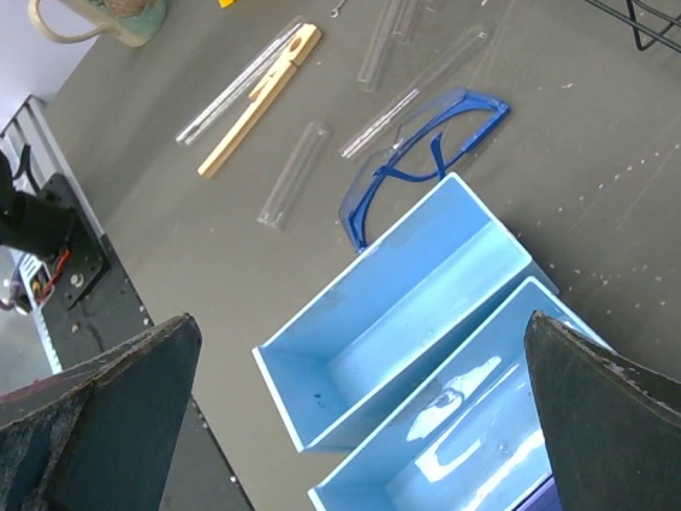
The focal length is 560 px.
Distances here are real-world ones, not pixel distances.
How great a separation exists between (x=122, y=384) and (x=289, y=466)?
32.2 cm

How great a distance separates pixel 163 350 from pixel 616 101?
13.20 inches

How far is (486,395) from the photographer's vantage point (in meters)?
0.333

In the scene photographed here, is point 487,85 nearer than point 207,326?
Yes

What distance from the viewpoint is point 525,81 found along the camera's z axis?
0.391m

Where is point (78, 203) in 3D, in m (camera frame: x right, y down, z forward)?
(-0.309, -0.062, 0.672)

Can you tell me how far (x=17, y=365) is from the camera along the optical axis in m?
0.628

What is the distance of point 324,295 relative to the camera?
0.343 metres

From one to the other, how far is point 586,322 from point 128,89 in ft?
1.980

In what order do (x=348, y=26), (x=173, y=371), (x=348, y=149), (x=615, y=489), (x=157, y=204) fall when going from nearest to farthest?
(x=615, y=489), (x=173, y=371), (x=348, y=149), (x=348, y=26), (x=157, y=204)

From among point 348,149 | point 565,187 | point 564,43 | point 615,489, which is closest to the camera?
point 615,489

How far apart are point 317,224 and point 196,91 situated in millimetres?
258

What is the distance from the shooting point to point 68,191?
686mm

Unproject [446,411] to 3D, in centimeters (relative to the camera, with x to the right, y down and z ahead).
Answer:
(6.2, 9.1, 32.2)

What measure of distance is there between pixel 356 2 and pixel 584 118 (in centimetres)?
26.0

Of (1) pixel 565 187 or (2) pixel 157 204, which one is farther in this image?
(2) pixel 157 204

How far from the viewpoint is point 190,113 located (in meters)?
0.606

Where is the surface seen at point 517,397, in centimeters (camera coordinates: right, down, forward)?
(10.5, 8.4, 32.3)

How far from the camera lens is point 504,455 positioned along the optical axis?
318mm

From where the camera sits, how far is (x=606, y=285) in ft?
1.046

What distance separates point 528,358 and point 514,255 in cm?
21.7

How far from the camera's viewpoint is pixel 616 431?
0.093 m

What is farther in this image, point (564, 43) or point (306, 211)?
point (306, 211)
